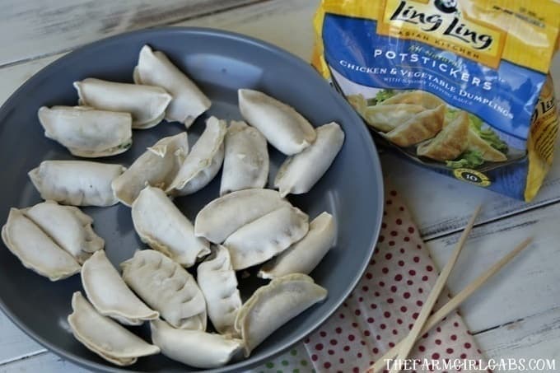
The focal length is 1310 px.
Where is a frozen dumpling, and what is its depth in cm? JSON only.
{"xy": [125, 100], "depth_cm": 101.1}
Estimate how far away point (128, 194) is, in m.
0.971
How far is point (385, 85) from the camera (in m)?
0.967
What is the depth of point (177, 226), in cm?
94.9
